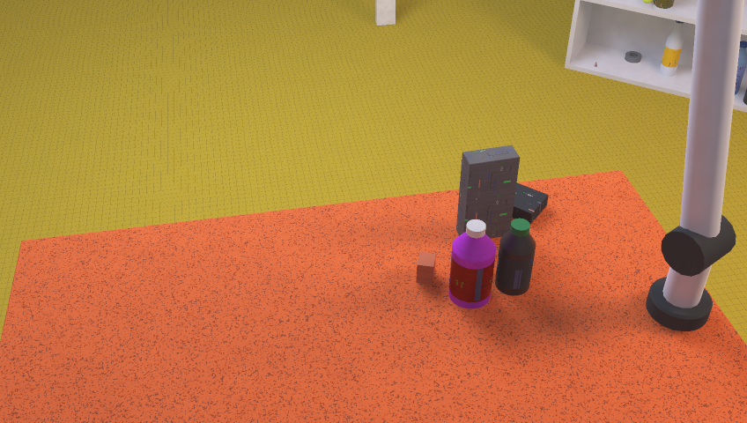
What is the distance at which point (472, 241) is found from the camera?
1.292 metres

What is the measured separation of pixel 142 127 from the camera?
2951 millimetres

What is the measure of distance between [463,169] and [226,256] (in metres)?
0.437

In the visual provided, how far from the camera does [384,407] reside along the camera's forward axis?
1203mm

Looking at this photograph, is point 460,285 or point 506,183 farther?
point 506,183

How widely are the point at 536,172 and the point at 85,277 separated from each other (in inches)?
66.61

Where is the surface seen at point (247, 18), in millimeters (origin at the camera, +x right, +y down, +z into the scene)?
(-545, -839, 3623)

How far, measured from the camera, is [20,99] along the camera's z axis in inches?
122.03

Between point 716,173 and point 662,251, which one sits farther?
point 662,251

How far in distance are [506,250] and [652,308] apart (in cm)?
24.9

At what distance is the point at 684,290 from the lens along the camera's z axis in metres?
1.289

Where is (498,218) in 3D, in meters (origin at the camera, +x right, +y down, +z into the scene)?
(0.219, 0.012, 1.466)

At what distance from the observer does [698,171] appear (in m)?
1.175

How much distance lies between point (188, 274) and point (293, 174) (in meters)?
1.334

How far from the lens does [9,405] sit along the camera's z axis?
1206 mm

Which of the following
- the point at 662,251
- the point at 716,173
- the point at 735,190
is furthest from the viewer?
the point at 735,190

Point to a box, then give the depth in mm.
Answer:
[488, 189], 1418 mm

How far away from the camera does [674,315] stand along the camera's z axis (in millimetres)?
1300
